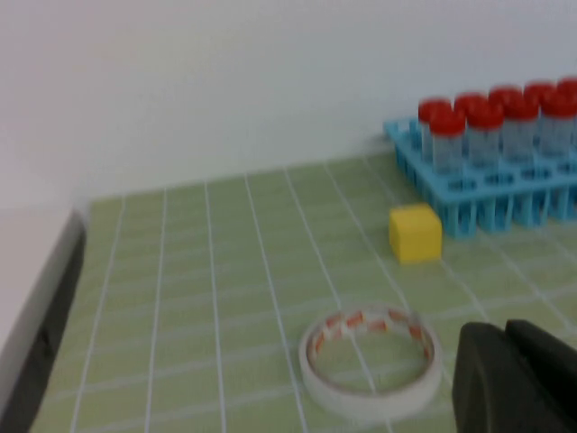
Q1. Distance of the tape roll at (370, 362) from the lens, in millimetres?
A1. Approx. 393 millimetres

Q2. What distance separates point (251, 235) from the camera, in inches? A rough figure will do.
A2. Approx. 23 inches

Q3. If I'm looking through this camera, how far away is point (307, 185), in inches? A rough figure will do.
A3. Approx. 27 inches

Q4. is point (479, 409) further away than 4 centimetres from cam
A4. Yes

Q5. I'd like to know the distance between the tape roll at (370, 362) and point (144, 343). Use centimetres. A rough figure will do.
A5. Approx. 18 centimetres

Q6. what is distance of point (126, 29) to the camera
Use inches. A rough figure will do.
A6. Approx. 24 inches

